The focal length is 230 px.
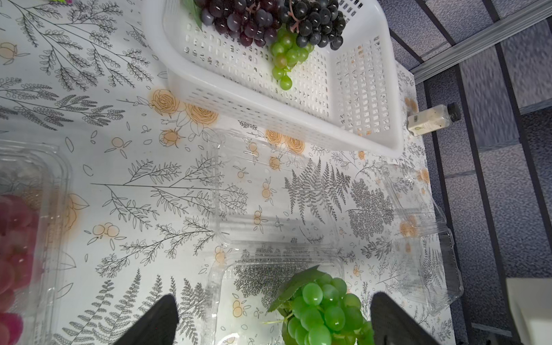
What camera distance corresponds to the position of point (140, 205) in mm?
218

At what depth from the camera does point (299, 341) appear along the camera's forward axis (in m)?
0.204

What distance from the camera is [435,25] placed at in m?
0.614

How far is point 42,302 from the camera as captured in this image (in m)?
0.168

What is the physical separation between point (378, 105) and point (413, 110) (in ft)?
1.240

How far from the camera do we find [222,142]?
0.285m

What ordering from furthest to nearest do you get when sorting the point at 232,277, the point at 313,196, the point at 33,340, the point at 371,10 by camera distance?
the point at 371,10 > the point at 313,196 > the point at 232,277 > the point at 33,340

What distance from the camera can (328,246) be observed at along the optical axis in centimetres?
35.9

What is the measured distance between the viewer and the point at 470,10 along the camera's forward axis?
57.8 cm

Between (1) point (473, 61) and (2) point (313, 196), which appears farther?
(1) point (473, 61)

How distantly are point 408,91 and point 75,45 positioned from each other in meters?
0.741

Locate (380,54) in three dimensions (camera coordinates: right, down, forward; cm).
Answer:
(17.4, -18.5, 39.0)

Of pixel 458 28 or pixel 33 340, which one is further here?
pixel 458 28

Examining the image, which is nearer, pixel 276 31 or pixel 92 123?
pixel 92 123

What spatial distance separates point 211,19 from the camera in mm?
283

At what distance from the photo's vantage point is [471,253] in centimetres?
60.3

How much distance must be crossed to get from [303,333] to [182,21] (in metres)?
0.342

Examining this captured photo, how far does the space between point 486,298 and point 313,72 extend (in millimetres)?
652

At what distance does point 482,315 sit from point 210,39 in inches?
31.94

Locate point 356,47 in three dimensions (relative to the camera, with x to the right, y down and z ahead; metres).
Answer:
(0.145, -0.211, 0.419)

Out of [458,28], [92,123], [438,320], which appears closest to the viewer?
[92,123]

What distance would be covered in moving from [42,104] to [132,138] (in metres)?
0.069

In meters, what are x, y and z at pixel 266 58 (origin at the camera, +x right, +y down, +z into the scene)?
(-0.015, -0.163, 0.351)
